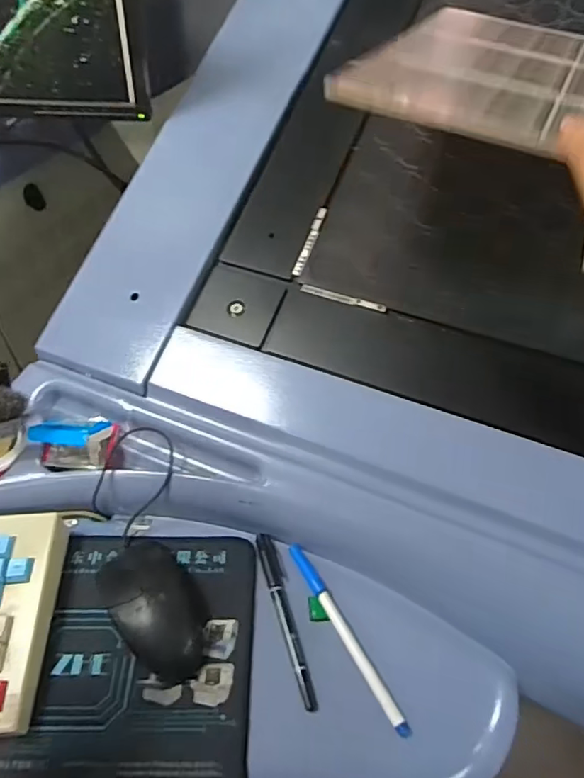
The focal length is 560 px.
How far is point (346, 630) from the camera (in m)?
0.44
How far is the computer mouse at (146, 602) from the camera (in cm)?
44.3
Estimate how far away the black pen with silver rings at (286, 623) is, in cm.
45.2
